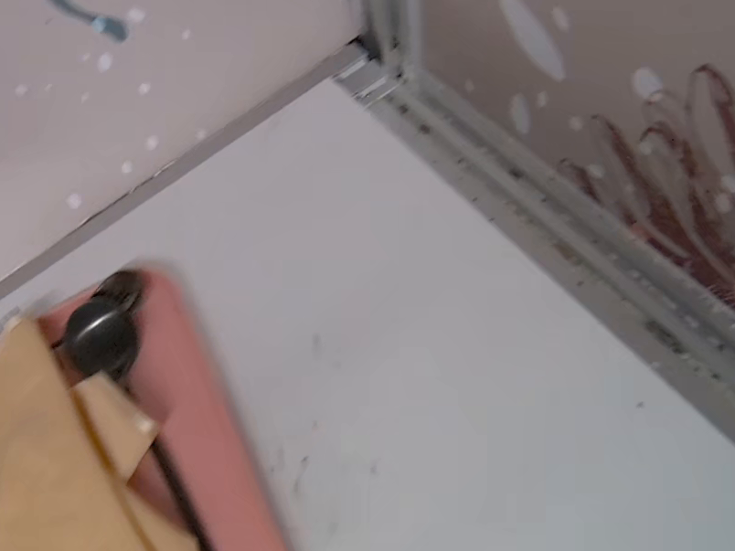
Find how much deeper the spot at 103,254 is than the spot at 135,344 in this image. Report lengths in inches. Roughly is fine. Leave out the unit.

3

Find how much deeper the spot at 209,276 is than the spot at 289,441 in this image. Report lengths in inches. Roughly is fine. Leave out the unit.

3

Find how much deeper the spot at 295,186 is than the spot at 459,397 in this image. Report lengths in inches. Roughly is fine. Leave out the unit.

4

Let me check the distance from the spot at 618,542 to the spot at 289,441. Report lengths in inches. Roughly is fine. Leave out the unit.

7

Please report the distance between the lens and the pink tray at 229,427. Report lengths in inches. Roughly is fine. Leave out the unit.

14

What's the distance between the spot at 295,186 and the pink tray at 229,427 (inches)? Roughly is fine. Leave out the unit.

7

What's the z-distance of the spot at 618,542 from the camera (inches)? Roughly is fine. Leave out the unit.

13

